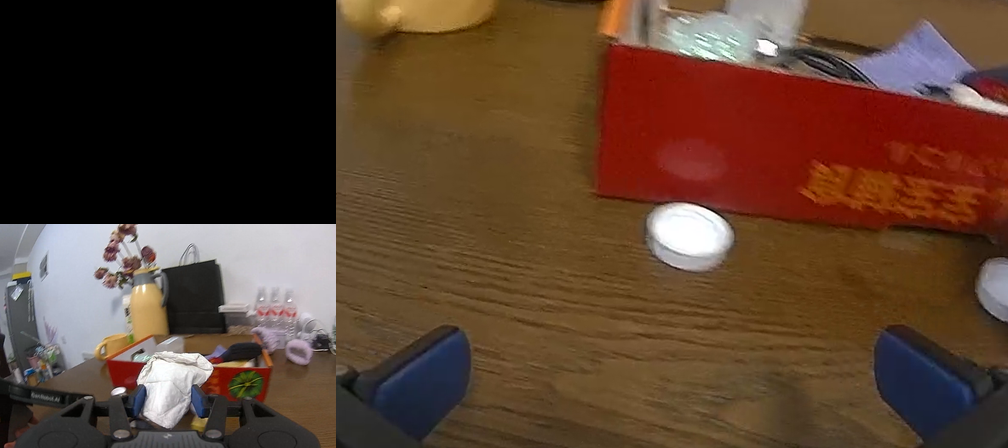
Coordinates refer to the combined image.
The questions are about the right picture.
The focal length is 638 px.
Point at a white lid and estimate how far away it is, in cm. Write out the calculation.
Location: (689, 236)
Edge pixels: (645, 229), (732, 246)
Apparent size = √((732 - 645)² + (246 - 229)²) = 89 px
Real size ≈ 3.4 cm
Depth = focal length × real size / apparent size = 638 × 3.4 / 89 = 24.4 cm
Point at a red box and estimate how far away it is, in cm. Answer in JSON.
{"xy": [849, 169], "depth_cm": 25.2}
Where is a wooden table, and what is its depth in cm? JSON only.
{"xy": [337, 203], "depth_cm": 23.7}
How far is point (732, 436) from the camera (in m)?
0.18
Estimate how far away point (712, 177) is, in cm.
25.7
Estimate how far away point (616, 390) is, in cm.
18.8
